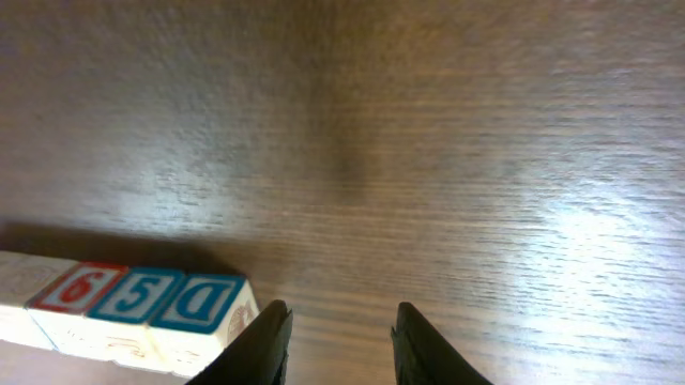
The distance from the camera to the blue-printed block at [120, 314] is 5 inches.
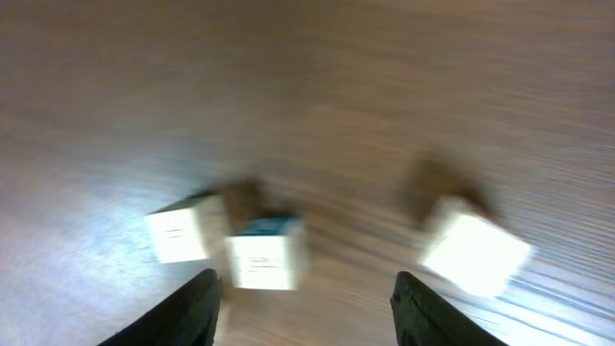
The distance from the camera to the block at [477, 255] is 5 inches.
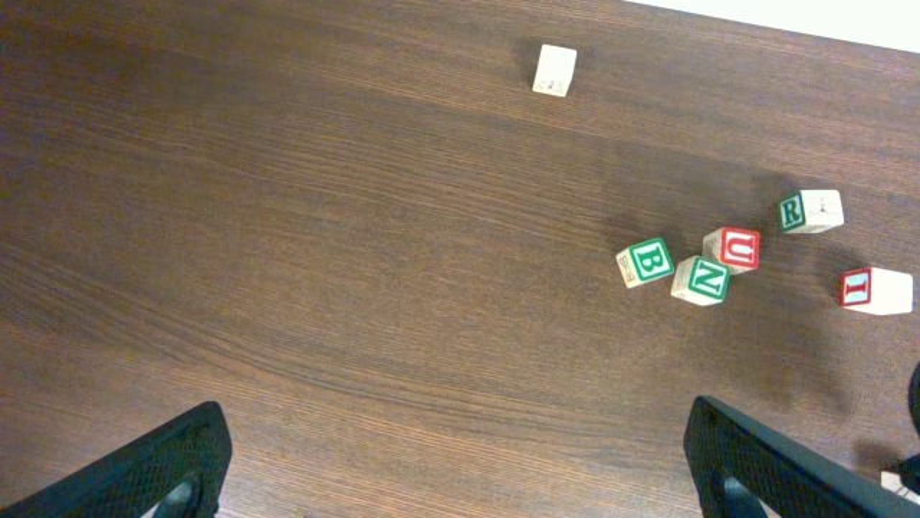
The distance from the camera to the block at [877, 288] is 14 inches.
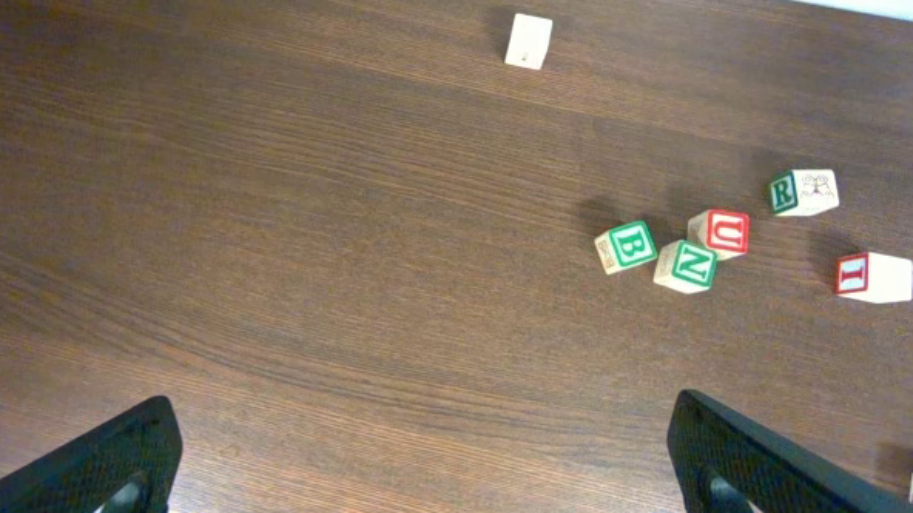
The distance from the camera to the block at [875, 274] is 14 inches.
